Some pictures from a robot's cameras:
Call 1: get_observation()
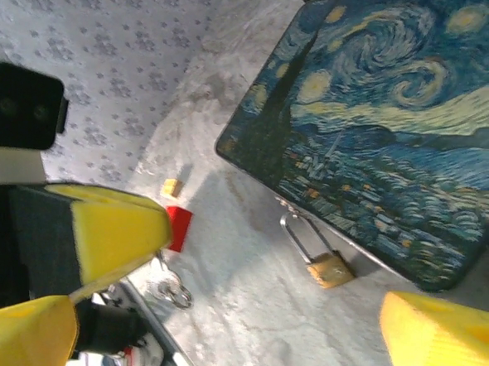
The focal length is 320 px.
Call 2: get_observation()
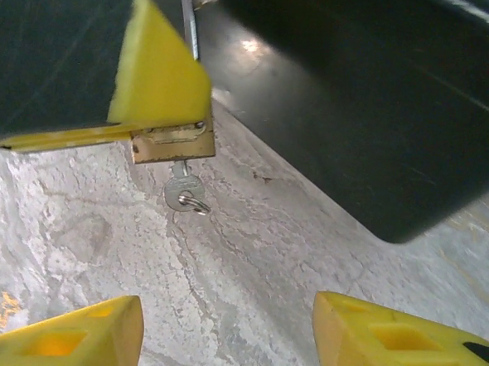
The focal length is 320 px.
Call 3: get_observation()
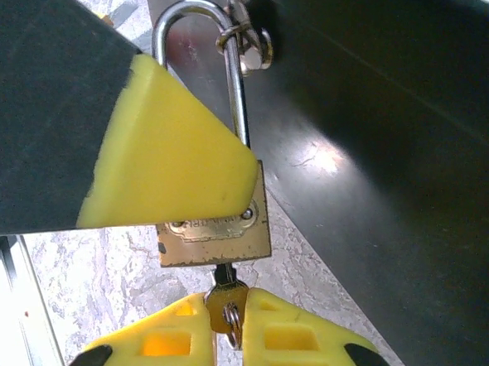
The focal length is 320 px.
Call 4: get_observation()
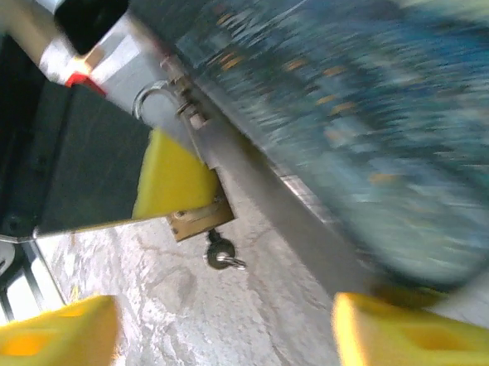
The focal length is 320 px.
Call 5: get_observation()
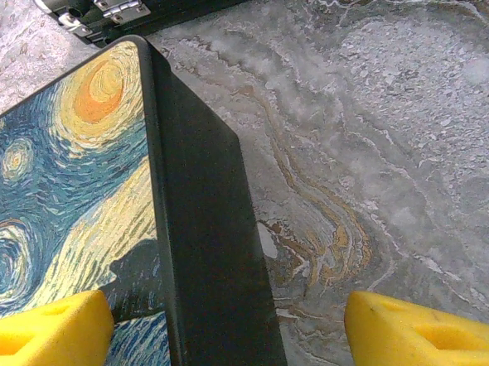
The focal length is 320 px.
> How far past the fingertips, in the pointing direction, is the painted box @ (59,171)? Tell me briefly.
Looks like 4.1 centimetres.
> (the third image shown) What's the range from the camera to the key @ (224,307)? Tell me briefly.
8.6 centimetres.
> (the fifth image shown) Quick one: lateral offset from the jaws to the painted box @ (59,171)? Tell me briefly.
Roughly 6.2 centimetres left for the painted box @ (59,171).
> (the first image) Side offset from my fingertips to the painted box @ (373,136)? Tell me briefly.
Maybe 9.3 centimetres right.
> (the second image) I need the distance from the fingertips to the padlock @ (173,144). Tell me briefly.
5.7 centimetres.
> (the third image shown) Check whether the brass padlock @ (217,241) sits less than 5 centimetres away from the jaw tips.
Yes.
